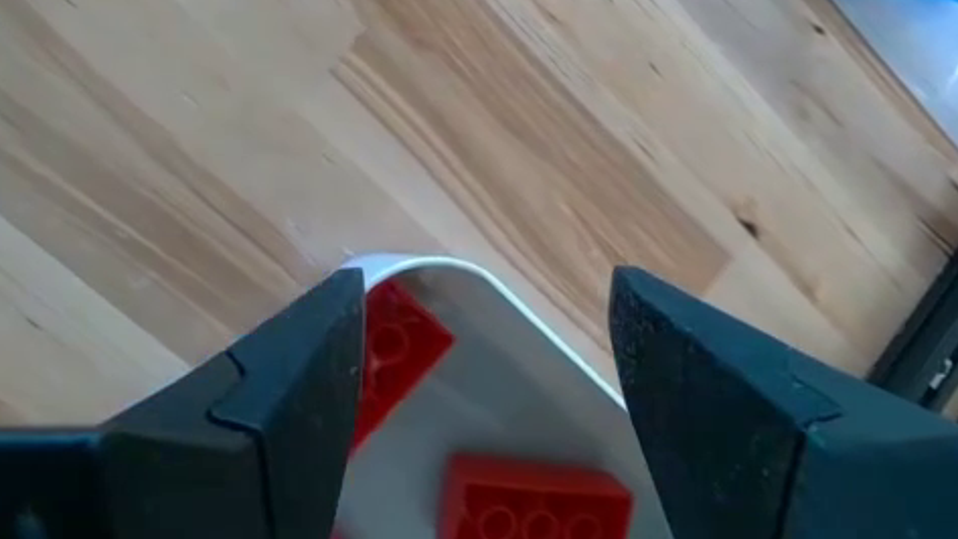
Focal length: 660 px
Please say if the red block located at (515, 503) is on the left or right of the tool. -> right
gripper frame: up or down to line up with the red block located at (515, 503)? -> down
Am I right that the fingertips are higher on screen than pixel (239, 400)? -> yes
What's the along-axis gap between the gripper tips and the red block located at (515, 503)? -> ~8.3 cm
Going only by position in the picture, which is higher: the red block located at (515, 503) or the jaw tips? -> the jaw tips
